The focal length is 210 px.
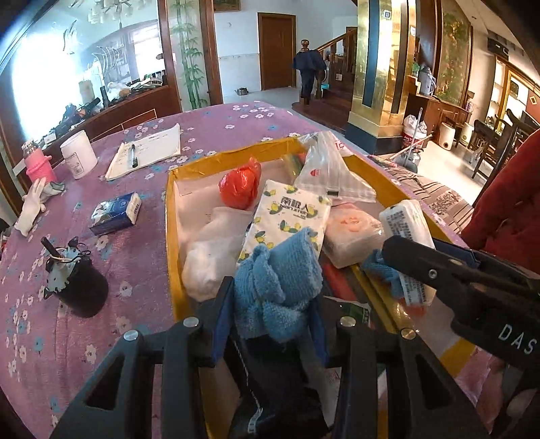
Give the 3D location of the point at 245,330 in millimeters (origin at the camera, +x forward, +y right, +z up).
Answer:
(92, -12, -50)

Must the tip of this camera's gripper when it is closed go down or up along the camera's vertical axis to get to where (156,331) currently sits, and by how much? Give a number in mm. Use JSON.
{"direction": "down", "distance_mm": 53}

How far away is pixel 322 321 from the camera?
3.03 inches

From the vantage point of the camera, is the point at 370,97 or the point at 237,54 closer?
the point at 370,97

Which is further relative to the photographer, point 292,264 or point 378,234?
point 378,234

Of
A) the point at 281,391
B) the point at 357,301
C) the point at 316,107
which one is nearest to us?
the point at 281,391

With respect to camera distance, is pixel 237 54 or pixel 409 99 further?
pixel 237 54

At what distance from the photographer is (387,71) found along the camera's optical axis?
120.7cm

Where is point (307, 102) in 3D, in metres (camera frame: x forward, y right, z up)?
(2.751, 0.596, 1.941)

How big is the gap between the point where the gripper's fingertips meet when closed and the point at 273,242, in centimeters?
2.6

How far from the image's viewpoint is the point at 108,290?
0.165 meters

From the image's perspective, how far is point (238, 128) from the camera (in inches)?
16.81

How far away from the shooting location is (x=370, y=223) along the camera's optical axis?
155 mm

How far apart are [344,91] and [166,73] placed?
2.666m

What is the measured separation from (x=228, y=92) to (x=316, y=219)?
4617mm

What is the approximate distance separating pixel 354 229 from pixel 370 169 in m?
0.114

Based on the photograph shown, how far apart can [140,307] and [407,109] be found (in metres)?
2.526

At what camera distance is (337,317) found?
79 mm

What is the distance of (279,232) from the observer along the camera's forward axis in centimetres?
14.2

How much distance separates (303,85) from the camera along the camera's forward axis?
8.344 feet

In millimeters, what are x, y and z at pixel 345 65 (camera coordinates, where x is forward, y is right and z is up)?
(2429, 1248, 2654)

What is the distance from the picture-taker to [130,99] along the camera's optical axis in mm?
758

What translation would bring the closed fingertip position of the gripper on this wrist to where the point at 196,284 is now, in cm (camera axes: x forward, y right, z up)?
(0.5, -5.1, -0.5)

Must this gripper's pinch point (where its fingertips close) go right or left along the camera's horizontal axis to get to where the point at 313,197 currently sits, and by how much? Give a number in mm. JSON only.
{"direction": "right", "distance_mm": 34}

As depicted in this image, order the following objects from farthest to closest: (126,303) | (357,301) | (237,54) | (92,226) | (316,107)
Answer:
(237,54) > (316,107) > (92,226) > (126,303) > (357,301)

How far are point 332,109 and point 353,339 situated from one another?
2.963 m

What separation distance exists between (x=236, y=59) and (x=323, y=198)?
4.677 metres
